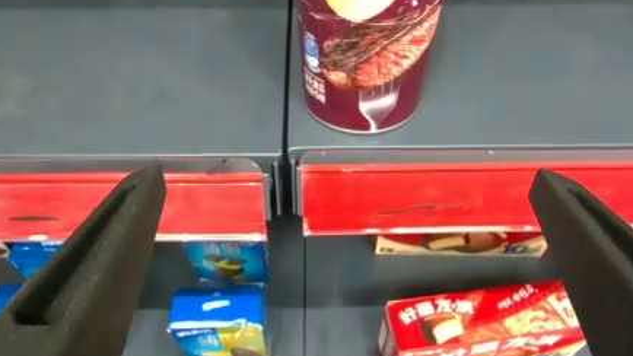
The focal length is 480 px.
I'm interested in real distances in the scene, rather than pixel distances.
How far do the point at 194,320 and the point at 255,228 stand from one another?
28.9 cm

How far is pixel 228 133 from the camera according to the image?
26.5cm

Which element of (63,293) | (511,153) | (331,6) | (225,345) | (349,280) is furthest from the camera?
(349,280)

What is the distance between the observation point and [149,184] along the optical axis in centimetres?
11.2

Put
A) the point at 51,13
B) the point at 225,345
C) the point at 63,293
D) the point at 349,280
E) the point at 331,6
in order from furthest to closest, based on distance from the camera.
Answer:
the point at 349,280, the point at 225,345, the point at 51,13, the point at 331,6, the point at 63,293

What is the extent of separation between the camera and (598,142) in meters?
0.250

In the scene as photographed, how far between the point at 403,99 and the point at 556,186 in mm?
137

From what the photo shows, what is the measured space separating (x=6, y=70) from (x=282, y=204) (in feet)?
0.643

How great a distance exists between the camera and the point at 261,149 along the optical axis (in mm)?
257

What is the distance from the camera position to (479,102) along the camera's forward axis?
0.269 metres

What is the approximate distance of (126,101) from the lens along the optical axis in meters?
0.282

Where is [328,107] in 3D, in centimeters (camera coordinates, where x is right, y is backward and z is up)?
(0.6, -25.1, 3.6)

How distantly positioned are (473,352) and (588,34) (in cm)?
35.6

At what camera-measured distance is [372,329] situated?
630mm

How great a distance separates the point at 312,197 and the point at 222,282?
43.5 centimetres

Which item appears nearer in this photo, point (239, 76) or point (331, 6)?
point (331, 6)

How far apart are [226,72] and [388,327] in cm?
35.3

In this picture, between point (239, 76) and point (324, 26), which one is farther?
point (239, 76)

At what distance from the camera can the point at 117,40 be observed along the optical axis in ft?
1.050

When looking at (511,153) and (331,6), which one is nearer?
(331,6)

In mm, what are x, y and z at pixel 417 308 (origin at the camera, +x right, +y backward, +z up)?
(111, -522, -145)

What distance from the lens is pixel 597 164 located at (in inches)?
9.78

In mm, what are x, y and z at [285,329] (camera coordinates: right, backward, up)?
(-42, -634, -203)
